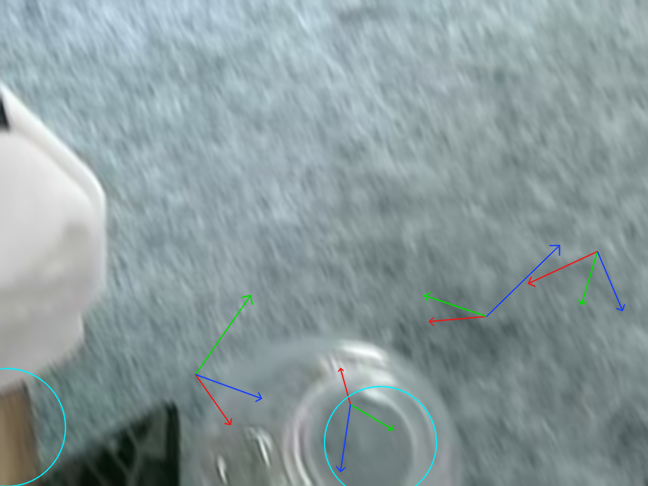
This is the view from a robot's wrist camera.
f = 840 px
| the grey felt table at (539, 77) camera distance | 27.3 cm |
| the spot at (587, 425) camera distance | 23.4 cm |
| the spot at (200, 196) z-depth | 23.2 cm |
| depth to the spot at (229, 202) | 23.3 cm |
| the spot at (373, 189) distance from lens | 24.5 cm |
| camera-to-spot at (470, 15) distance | 27.5 cm |
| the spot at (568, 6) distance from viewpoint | 28.5 cm |
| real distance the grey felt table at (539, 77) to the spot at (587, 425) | 10.9 cm |
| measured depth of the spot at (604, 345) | 24.4 cm |
